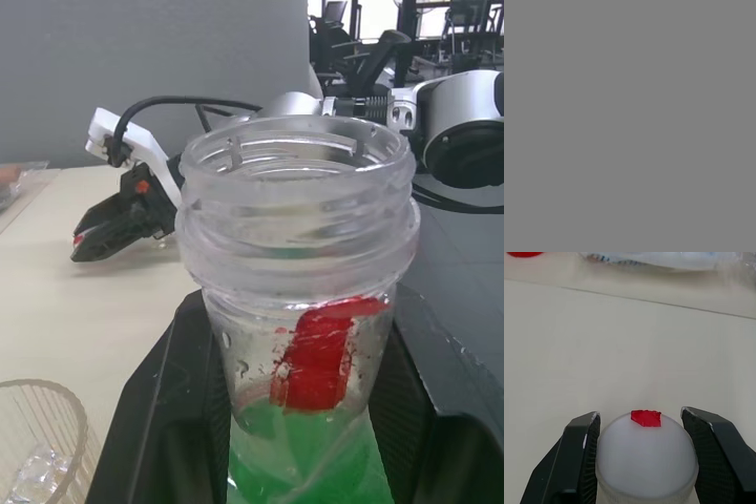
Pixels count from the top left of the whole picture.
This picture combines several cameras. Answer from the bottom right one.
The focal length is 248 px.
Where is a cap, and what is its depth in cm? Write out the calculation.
Pixel: (646, 468)
Edge pixels: (596, 468), (697, 473)
Apparent span = sqrt((697 - 596)^2 + (473 - 468)^2) = 101 px
True span ≈ 3.2 cm
Depth = focal length * true span / apparent span = 248 * 3.2 / 101 = 7.9 cm
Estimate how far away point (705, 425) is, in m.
0.078
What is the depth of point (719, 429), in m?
0.073
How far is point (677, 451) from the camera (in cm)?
8.0
